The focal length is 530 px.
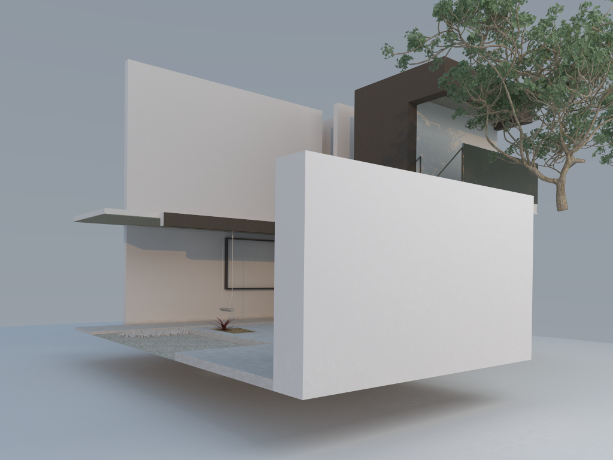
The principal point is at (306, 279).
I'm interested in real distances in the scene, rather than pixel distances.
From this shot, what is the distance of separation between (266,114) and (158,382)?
26.1 feet

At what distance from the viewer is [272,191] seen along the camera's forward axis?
1399 centimetres

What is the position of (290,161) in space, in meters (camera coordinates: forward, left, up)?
(5.17, 0.16, 1.16)

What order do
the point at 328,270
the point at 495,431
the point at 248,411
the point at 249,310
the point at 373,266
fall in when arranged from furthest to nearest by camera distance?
the point at 249,310 → the point at 248,411 → the point at 495,431 → the point at 373,266 → the point at 328,270

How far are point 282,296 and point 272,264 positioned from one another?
8778mm

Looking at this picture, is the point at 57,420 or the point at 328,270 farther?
the point at 57,420

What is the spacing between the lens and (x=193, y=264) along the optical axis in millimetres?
12594

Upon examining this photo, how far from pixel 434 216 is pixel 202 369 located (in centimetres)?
575

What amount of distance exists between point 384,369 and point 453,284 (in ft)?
4.98

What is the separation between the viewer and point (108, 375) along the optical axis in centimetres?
936

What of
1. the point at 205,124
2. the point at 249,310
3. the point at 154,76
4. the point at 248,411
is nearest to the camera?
the point at 248,411

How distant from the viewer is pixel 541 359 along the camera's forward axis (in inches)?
467

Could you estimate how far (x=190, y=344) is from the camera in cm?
889

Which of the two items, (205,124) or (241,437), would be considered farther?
(205,124)

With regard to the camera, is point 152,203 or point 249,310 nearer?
point 152,203

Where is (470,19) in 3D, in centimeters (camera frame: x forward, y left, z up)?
(760, -236, 374)

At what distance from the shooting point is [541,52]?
8.47 metres

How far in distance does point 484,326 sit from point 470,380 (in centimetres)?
281

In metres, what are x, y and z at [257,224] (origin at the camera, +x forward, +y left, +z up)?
(11.36, 1.06, 1.20)

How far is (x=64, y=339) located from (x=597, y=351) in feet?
45.8

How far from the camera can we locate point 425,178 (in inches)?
240

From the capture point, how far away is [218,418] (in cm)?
669

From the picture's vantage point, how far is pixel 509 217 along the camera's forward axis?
23.7 ft
